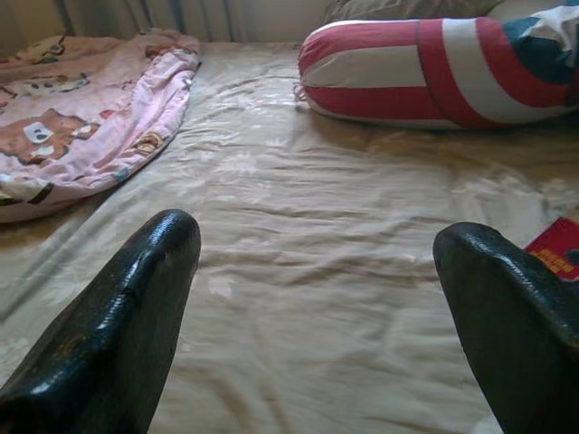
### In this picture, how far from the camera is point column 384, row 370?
34.8 cm from the camera.

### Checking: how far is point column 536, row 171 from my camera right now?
Approximately 62.9 cm.

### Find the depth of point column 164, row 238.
Somewhere near 8.3 cm.

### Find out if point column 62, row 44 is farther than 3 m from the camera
nope

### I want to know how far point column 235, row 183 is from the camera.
The depth is 62.5 cm.

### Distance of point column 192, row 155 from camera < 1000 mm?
yep

